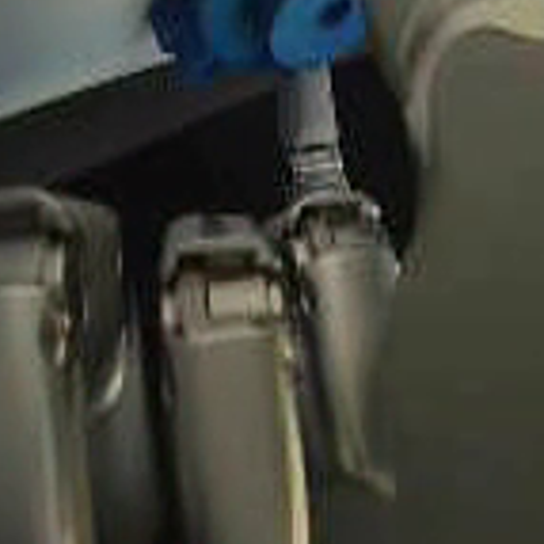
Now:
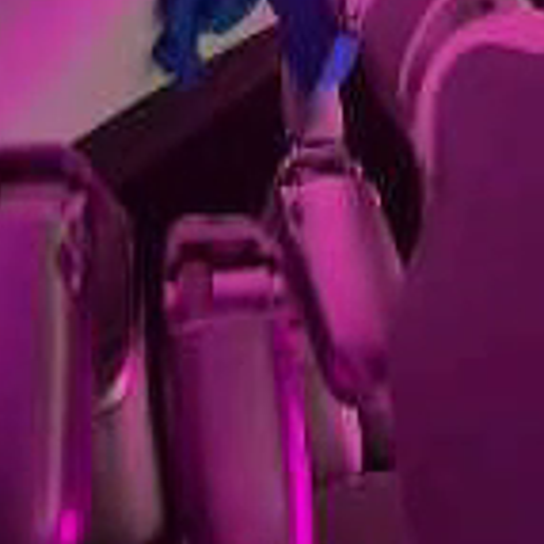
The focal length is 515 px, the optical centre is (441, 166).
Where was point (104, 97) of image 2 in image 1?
[58, 64]
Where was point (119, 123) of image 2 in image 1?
[83, 105]
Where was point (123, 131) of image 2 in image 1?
[89, 115]
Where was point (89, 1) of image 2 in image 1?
out of view
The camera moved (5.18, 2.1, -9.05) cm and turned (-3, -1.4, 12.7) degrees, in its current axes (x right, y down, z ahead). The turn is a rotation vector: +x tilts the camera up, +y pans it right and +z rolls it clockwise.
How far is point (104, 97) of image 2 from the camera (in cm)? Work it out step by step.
Match in image 1: (58, 64)
Lens distortion: too large to triangulate
Depth by eye ~ 21.1 cm
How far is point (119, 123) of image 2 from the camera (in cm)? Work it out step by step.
Match in image 1: (83, 105)
Lens distortion: too large to triangulate
Depth by eye ~ 24.7 cm
